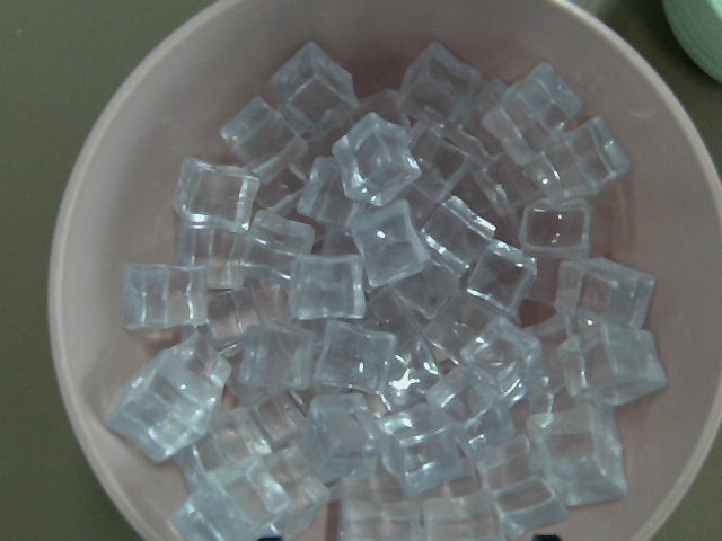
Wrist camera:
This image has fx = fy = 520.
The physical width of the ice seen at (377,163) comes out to 0.030 meters.
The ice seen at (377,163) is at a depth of 0.190 meters.
